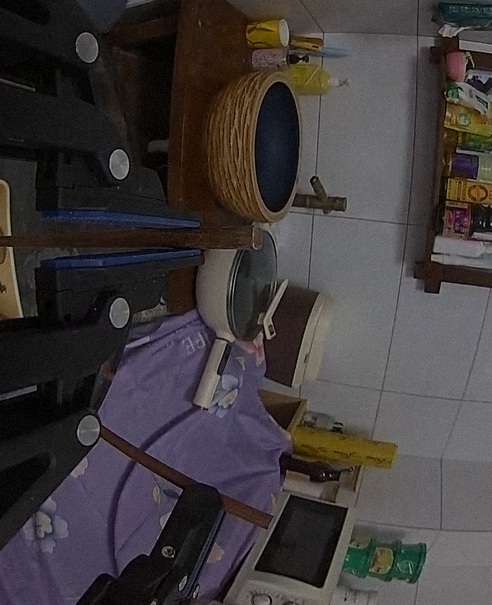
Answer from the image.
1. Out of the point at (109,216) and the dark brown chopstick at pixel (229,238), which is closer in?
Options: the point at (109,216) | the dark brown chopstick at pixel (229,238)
the point at (109,216)
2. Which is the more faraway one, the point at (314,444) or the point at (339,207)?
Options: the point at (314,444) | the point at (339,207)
the point at (314,444)
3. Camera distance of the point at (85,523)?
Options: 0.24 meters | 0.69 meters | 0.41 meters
0.69 meters
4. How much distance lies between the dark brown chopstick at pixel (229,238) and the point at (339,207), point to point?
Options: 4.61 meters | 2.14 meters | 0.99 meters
0.99 meters
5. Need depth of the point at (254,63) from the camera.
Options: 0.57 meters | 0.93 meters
0.93 meters
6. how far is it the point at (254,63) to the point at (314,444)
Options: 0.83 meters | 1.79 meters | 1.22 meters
1.22 meters
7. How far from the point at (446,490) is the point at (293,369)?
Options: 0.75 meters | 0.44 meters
0.75 meters
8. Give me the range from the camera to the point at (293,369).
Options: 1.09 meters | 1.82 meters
1.09 meters
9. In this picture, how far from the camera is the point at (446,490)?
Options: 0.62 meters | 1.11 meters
1.11 meters
